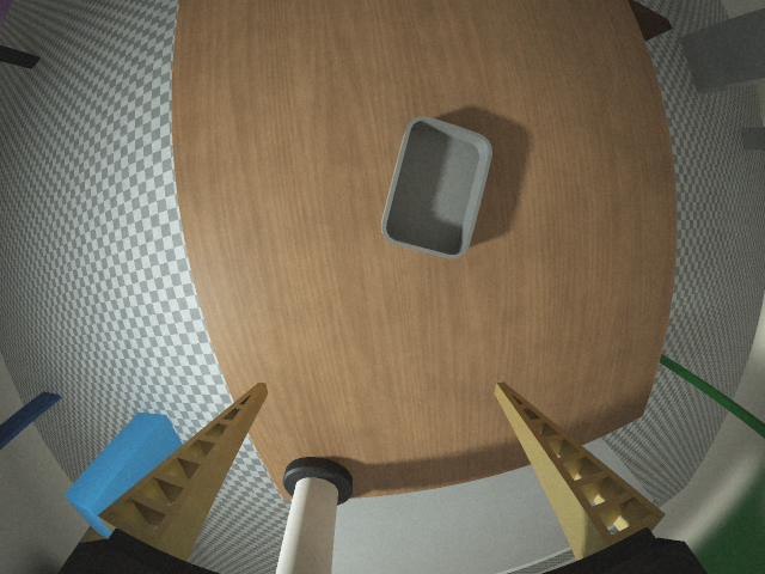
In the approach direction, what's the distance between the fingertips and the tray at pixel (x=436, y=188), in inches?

Approx. 6.1 inches

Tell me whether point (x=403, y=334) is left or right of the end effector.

Right

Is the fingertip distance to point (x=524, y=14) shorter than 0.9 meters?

Yep

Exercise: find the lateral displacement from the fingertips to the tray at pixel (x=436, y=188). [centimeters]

4.8 centimeters to the right

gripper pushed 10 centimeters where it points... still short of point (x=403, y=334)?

Yep

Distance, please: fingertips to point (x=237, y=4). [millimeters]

Approx. 378 millimeters

